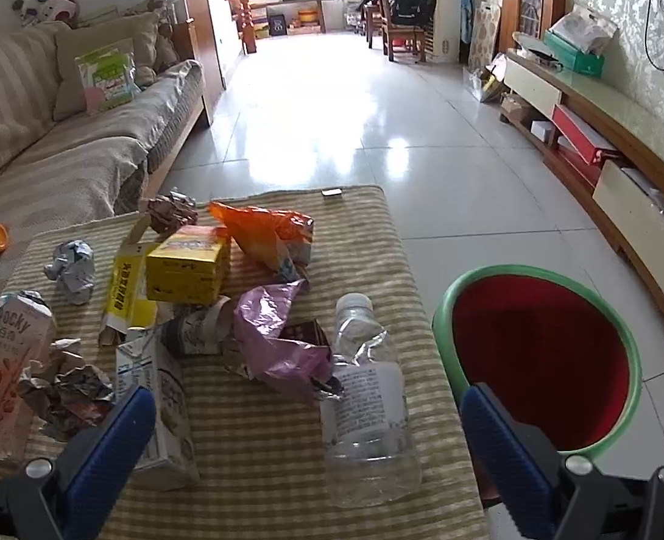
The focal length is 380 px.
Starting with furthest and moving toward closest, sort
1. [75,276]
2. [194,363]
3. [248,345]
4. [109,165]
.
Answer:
[109,165], [75,276], [194,363], [248,345]

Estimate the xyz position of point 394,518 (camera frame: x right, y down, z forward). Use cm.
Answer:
(4.5, 16.9, 21.3)

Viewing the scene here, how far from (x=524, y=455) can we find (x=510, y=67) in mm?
1927

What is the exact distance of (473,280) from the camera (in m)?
0.39

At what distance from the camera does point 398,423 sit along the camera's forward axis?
211 mm

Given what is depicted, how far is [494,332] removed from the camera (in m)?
0.46

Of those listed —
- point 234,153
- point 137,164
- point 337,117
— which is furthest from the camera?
point 337,117

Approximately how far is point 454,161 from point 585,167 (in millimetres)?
545

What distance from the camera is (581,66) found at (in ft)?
4.08

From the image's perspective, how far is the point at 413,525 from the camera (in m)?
0.21

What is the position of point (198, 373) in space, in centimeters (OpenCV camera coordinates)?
(-11.4, 8.8, 29.9)

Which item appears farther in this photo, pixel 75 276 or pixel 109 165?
pixel 109 165

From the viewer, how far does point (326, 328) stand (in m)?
0.33

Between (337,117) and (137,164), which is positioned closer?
(137,164)

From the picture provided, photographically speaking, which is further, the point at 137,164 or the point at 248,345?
the point at 137,164

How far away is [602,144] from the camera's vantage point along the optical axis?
0.99 m

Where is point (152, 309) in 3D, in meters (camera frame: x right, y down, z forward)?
(-0.166, 0.036, 0.319)

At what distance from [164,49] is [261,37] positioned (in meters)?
2.97

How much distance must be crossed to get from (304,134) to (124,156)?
964mm

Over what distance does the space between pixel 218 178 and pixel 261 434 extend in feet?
4.28

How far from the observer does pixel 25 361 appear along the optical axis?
258 mm

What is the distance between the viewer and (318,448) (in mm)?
252

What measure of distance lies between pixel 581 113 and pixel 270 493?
1.50 m
